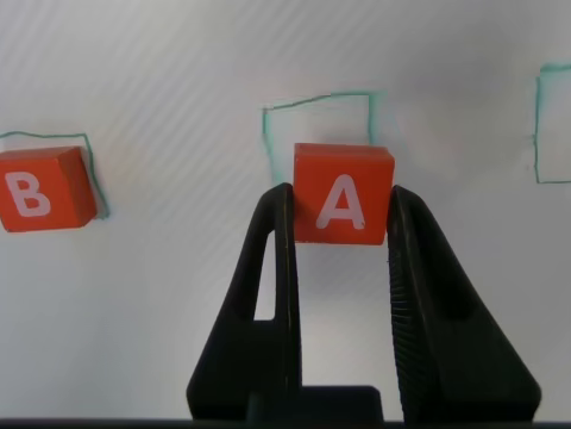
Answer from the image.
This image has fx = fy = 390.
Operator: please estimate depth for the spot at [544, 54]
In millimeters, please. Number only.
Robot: 139
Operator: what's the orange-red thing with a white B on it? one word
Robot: Block
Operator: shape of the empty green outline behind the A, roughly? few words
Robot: Roughly a square
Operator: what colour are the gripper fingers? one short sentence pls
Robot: The gripper fingers are black.
